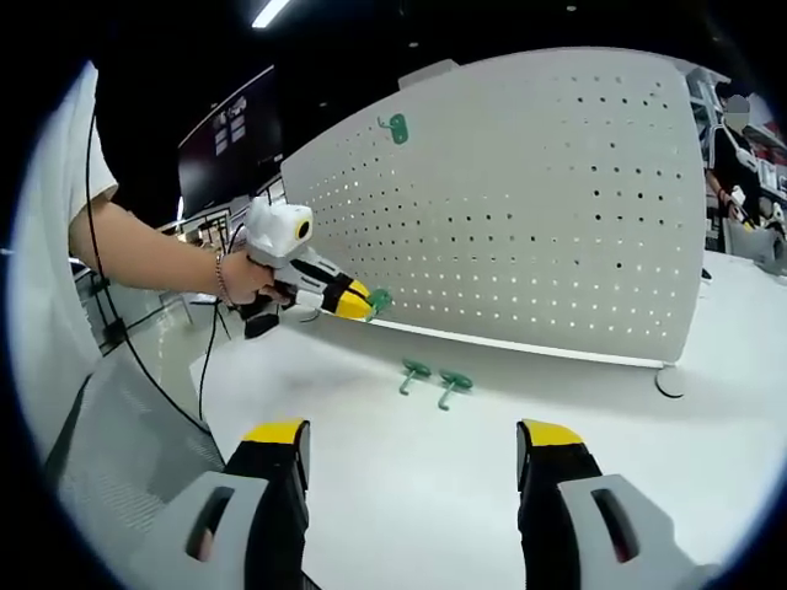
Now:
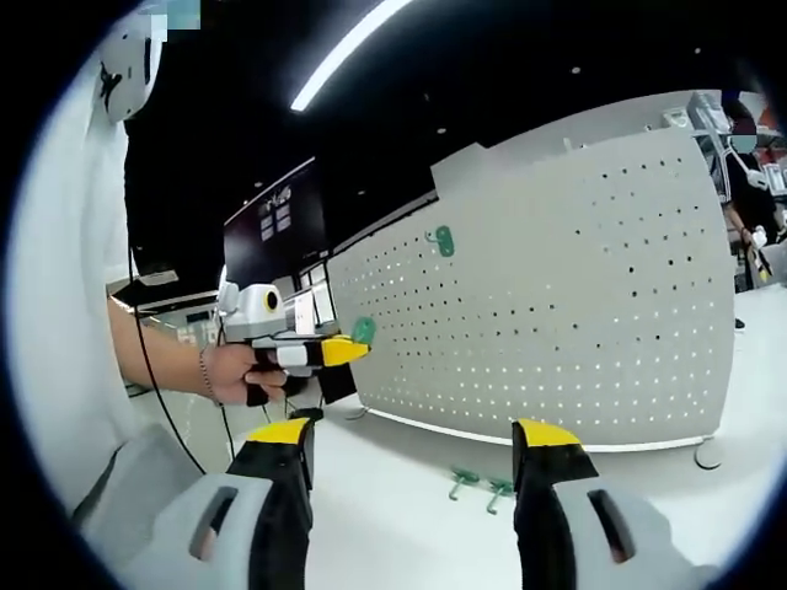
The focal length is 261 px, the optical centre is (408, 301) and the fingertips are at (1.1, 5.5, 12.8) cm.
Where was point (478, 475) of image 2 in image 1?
[430, 368]
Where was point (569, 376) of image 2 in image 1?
[525, 289]
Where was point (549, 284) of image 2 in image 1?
[507, 194]
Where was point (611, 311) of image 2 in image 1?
[572, 230]
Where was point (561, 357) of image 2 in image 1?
[517, 268]
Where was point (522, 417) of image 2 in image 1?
[475, 324]
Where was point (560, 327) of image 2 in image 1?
[516, 238]
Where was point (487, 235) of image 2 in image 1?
[444, 125]
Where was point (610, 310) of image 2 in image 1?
[571, 229]
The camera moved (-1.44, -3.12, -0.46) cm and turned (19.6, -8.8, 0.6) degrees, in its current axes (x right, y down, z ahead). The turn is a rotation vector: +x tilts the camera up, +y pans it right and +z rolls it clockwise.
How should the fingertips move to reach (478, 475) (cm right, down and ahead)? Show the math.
Same point in image 1: (430, 368)
Lens distortion: too large to triangulate
Estimated depth ≈ 28.4 cm
Right of the camera ≈ 9.5 cm
Down from the camera ≈ 23.3 cm
Offset = (right, down, depth) − fingertips = (9.5, 23.3, 28.4) − (1.1, 5.5, 12.8) = (8.4, 17.8, 15.6) cm
Between the fingers? no
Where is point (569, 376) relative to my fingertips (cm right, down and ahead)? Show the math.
Same point in image 1: (525, 289)
Lens distortion: too large to triangulate
Estimated depth ≈ 26.3 cm
Right of the camera ≈ 19.6 cm
Down from the camera ≈ 9.1 cm
Offset = (right, down, depth) − fingertips = (19.6, 9.1, 26.3) − (1.1, 5.5, 12.8) = (18.5, 3.6, 13.5) cm
Between the fingers? no
